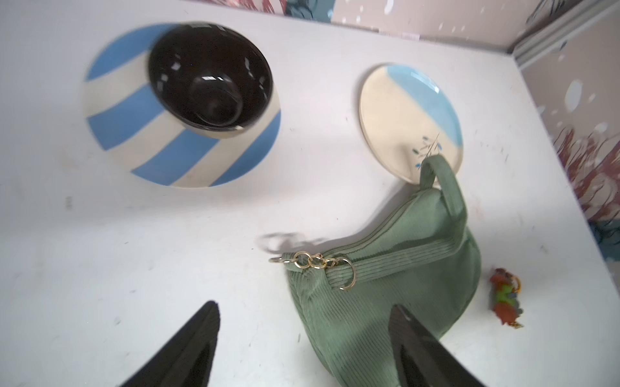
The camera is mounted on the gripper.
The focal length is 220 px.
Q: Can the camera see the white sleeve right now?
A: no
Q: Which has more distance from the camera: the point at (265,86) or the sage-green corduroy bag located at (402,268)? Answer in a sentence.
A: The sage-green corduroy bag located at (402,268) is the farther one.
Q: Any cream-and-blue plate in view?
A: yes
